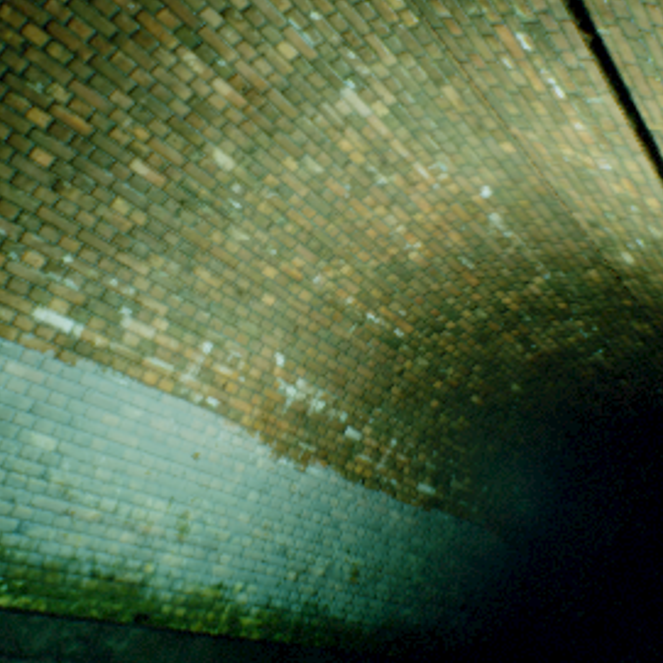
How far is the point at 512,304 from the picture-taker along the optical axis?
7.55m

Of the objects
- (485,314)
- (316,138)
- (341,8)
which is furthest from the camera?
(485,314)

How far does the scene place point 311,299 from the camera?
6.42 metres

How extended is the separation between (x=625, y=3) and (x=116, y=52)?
269cm

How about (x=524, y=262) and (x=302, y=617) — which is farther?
(x=302, y=617)

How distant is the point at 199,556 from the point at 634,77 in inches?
186

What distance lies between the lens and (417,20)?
4.30 meters

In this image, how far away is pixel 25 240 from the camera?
15.2 feet

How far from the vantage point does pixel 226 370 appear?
6126mm

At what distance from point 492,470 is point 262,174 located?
5666 millimetres

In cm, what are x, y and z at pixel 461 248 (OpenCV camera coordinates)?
(109, -73, 662)

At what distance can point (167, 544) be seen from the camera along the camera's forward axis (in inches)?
242

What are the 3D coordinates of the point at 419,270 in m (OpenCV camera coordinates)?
(0.75, -0.56, 6.75)

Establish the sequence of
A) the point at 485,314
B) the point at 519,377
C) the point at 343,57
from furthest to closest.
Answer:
the point at 519,377
the point at 485,314
the point at 343,57

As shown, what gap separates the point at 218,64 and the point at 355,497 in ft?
15.3

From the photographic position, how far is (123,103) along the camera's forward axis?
454cm

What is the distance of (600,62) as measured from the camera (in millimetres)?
3942

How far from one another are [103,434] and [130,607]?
1.47 meters

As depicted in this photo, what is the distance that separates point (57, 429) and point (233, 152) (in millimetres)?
2166

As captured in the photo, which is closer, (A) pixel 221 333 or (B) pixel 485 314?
(A) pixel 221 333

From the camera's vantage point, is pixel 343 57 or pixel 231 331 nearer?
pixel 343 57

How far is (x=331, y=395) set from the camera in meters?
7.12

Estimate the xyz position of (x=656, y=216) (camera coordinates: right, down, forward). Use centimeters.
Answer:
(218, -80, 531)
